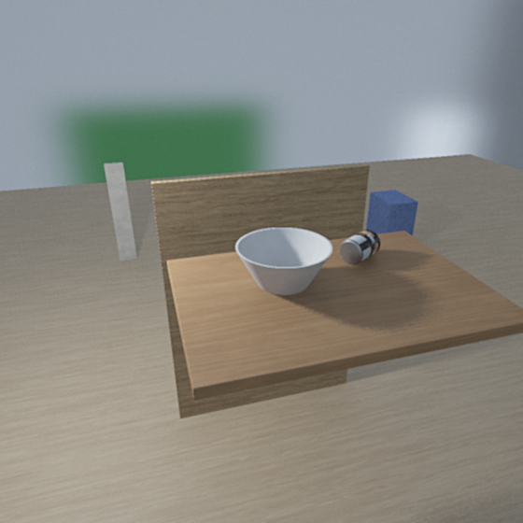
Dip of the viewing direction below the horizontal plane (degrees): 27 degrees
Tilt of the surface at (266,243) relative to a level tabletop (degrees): 62 degrees
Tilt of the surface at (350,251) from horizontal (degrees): 90 degrees
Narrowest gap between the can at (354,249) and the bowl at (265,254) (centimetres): 9.6 cm
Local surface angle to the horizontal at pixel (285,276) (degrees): 62 degrees
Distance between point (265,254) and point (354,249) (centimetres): 24.7 cm
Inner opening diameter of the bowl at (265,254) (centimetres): 23.6 cm
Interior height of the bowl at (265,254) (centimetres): 10.0 cm
